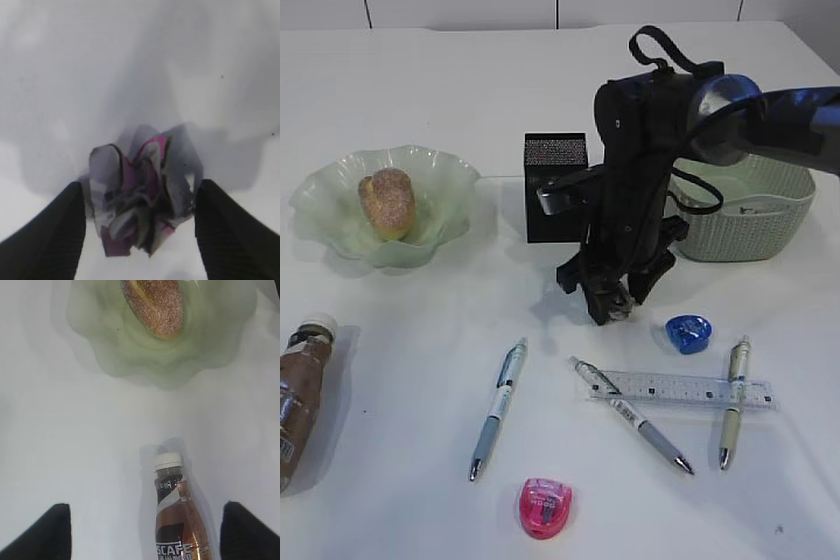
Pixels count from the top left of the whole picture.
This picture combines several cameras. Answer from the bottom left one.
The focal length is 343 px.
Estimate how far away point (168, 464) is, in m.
0.389
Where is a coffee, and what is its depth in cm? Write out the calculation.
Location: (185, 559)
Opposite edges: (155, 535), (205, 527)
Apparent span = √((205 − 155)² + (535 − 527)²) = 51 px
True span ≈ 5.6 cm
Depth = focal length × true span / apparent span = 343 × 5.6 / 51 = 37.7 cm
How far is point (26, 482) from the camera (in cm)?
42.4
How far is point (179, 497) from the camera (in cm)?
37.9
